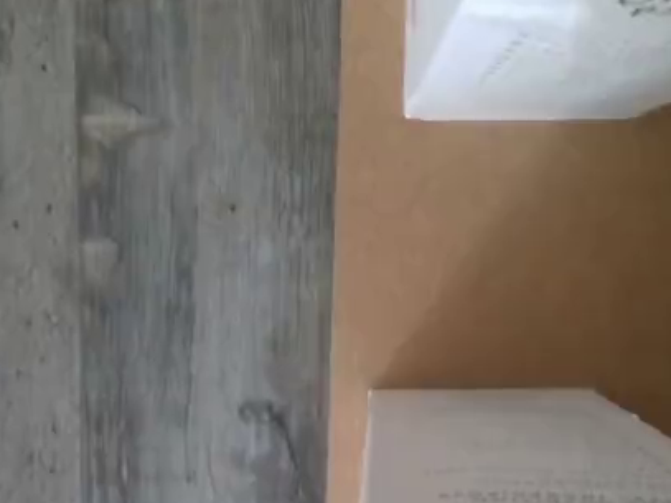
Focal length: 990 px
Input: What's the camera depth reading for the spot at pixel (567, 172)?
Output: About 28.6cm
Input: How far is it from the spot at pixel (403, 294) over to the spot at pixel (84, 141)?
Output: About 13.8cm
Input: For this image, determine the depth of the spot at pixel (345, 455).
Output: About 28.8cm
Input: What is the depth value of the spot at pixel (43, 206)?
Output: About 35.7cm
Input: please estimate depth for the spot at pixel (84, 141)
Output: About 35.7cm
